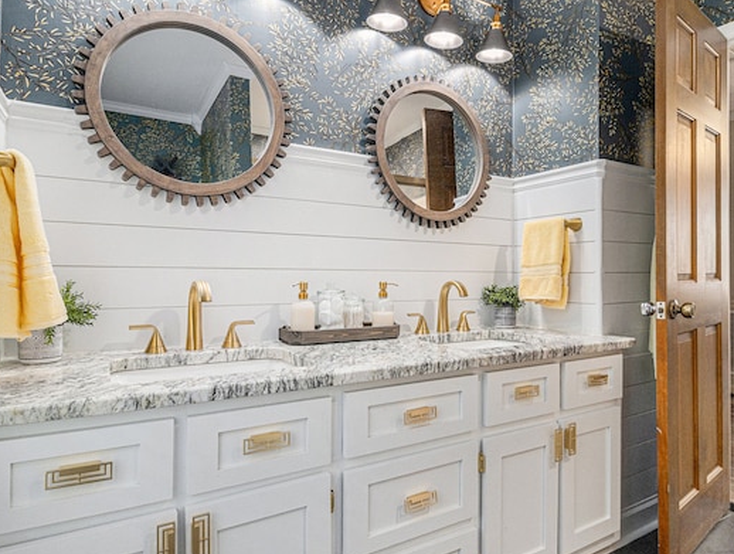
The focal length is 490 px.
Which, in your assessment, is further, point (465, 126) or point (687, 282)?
point (465, 126)

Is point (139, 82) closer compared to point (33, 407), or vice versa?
point (33, 407)

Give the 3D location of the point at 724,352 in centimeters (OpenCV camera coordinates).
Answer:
(169, 35, 223)

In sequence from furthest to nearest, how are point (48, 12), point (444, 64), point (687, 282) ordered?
point (444, 64)
point (687, 282)
point (48, 12)

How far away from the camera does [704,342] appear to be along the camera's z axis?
2093mm

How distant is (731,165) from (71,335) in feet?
18.0

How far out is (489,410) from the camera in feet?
5.29

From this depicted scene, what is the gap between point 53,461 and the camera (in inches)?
40.6

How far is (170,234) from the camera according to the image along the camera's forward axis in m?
1.76

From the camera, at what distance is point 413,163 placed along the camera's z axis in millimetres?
2290

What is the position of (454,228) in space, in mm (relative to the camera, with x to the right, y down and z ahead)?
(425, -232, 2378)

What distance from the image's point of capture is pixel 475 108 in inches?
97.6

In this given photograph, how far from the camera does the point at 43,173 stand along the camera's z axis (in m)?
1.60

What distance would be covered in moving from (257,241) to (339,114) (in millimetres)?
659

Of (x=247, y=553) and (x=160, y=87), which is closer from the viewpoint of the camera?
(x=247, y=553)

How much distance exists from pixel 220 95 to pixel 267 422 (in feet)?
4.10

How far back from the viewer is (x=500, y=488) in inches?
64.3

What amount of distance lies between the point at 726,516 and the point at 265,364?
230cm

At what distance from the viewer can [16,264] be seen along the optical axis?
3.76ft

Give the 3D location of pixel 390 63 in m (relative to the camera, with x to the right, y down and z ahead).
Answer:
(0.11, -0.96, 2.24)

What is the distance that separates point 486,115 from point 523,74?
0.98 ft

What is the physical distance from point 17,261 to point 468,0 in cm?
227

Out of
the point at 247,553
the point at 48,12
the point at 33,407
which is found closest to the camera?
the point at 33,407
